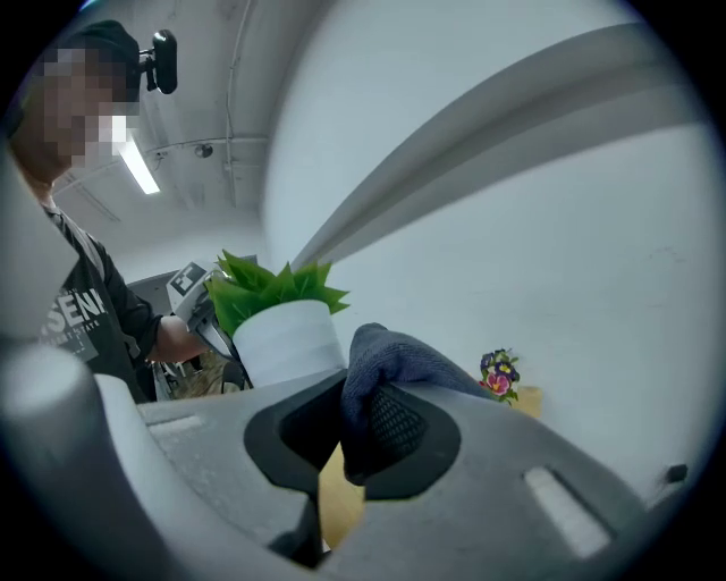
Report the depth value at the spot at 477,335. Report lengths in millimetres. 481
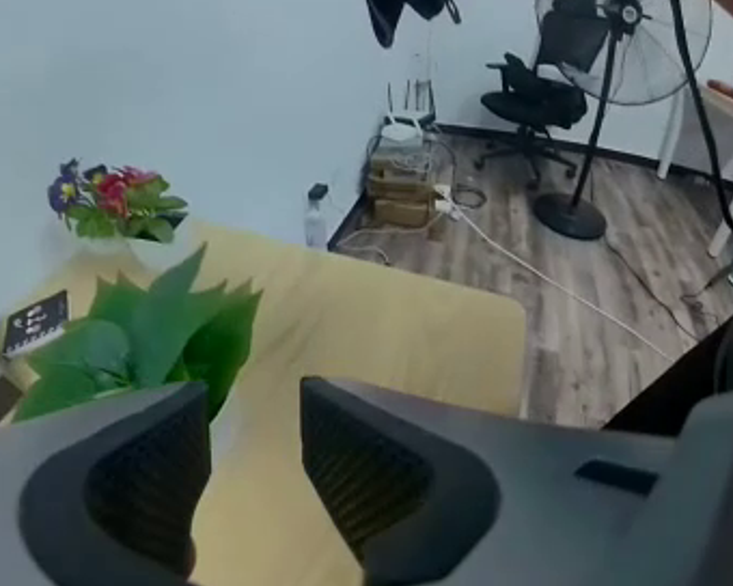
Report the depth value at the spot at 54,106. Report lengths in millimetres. 261
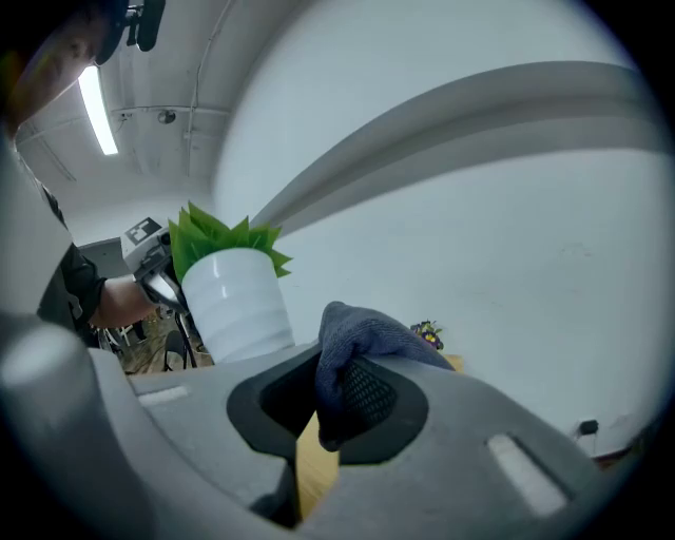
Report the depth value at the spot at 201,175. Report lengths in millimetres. 2250
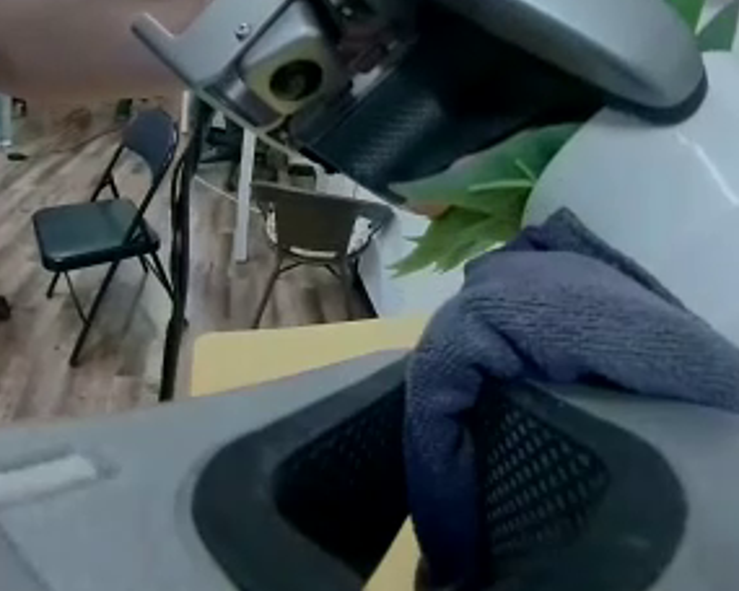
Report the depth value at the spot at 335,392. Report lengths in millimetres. 90
